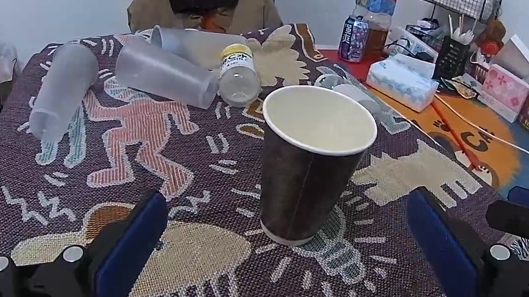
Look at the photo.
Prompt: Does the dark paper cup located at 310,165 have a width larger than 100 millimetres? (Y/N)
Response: N

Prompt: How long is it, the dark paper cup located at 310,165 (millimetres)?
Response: approx. 126 millimetres

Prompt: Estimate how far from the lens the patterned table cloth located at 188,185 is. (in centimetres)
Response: approx. 31 centimetres

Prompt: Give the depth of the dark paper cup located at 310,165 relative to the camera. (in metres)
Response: approx. 0.20 metres

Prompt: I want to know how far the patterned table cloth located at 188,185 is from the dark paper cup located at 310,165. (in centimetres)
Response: approx. 17 centimetres

